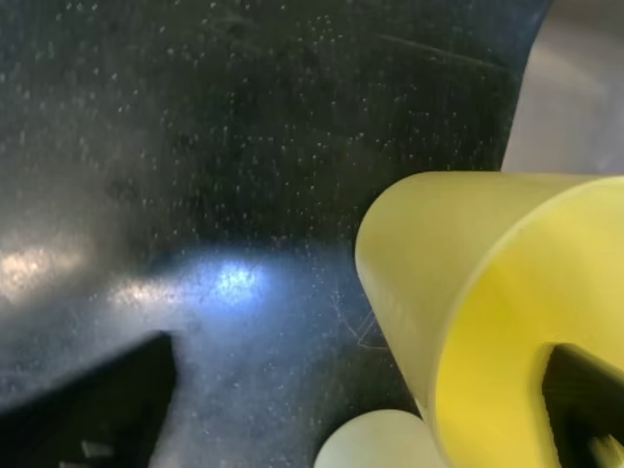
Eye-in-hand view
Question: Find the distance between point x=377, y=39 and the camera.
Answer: About 0.144 m from the camera.

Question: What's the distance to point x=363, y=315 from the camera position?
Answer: Point x=363, y=315 sits about 0.168 m away.

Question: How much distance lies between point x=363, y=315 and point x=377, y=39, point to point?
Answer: About 0.103 m, straight-line.

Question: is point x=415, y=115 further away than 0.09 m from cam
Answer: Yes.

